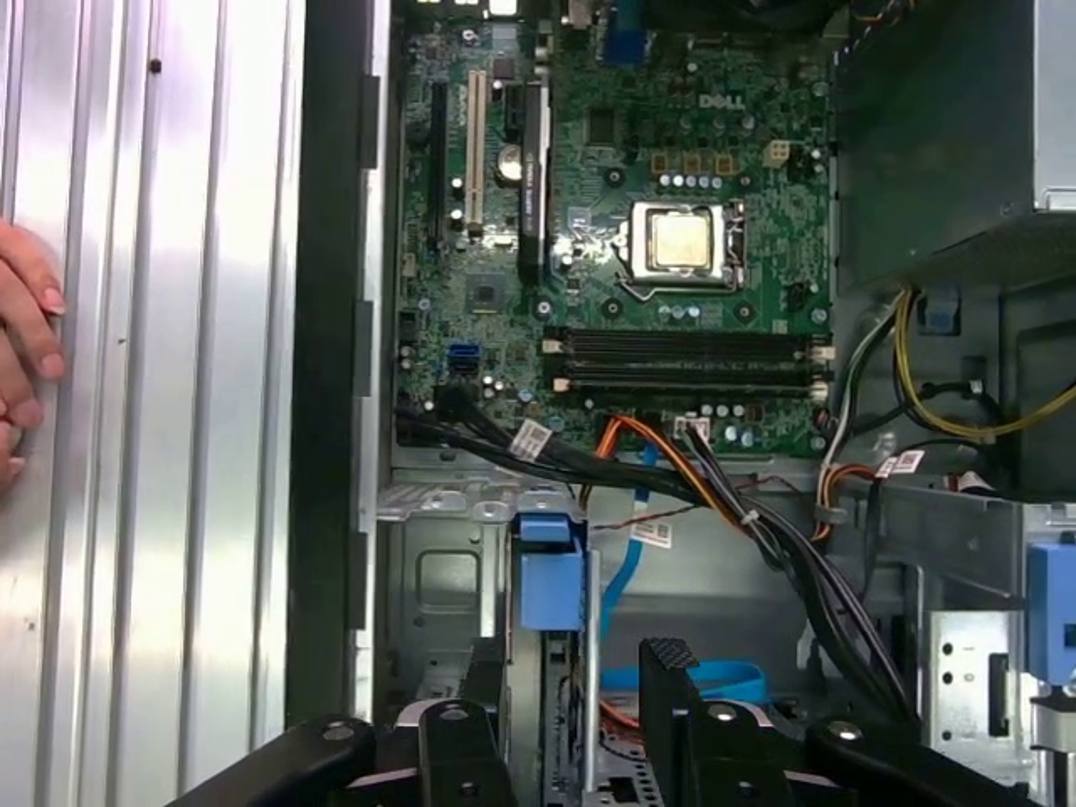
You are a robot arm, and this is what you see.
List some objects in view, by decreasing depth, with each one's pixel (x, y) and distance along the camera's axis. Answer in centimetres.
green motherboard: [587, 234]; 38.1 cm
yellow cable: [905, 310]; 36.7 cm
black cable bundle: [559, 461]; 31.1 cm
black cable bundle: [824, 590]; 29.2 cm

